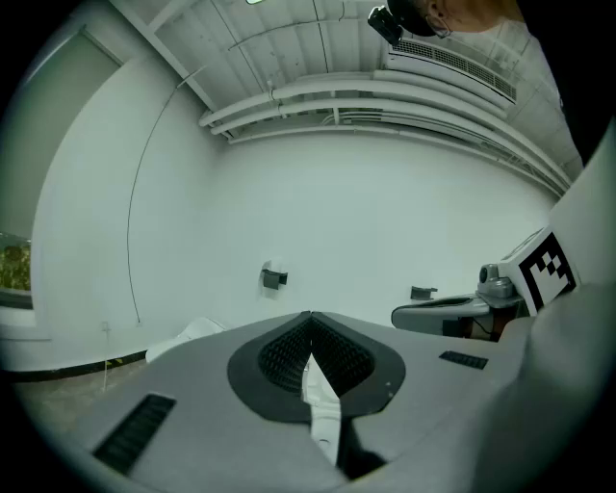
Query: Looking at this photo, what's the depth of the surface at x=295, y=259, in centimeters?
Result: about 117.1cm
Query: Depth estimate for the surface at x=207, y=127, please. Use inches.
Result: about 50.3in
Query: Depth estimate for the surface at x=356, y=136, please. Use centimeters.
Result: about 125.3cm
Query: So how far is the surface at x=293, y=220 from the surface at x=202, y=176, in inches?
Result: about 50.6in
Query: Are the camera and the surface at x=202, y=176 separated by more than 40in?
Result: yes
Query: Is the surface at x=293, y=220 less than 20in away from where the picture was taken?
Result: no
